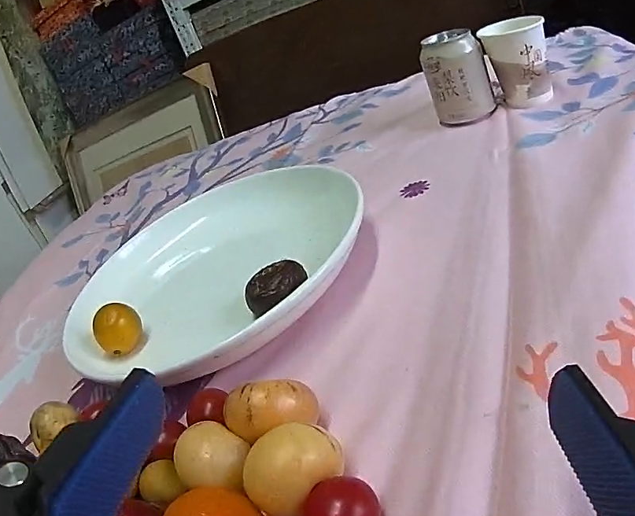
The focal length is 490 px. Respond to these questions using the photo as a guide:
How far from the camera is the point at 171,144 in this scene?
1379 mm

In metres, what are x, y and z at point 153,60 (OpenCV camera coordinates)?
(-0.542, -0.626, 1.412)

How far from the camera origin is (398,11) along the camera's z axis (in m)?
1.09

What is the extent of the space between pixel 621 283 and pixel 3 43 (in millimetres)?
1831

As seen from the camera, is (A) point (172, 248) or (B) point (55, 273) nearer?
(A) point (172, 248)

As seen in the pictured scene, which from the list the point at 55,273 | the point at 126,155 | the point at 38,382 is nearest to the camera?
the point at 38,382

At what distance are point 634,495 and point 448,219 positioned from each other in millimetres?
280

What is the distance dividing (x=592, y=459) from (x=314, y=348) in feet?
0.67

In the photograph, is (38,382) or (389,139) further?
(389,139)

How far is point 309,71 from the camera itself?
122.5 cm

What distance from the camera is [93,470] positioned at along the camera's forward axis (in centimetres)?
7.9

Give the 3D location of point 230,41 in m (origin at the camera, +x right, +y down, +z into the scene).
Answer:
(-0.251, -0.600, 1.245)

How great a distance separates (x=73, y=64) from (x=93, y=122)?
23.0 centimetres

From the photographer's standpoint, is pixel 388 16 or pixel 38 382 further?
pixel 388 16

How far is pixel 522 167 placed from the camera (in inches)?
13.37

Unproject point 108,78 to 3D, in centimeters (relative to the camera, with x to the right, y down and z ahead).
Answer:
(-73.3, -60.6, 147.9)

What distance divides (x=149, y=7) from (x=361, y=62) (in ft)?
2.38

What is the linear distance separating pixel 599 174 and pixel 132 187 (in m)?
0.69

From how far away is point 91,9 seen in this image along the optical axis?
1.40 meters

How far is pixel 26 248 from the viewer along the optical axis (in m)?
1.41

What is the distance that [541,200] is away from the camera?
0.29 meters

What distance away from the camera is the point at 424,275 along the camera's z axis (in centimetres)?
29.0

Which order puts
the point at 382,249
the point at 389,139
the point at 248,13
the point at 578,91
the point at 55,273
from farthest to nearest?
the point at 248,13
the point at 55,273
the point at 389,139
the point at 578,91
the point at 382,249
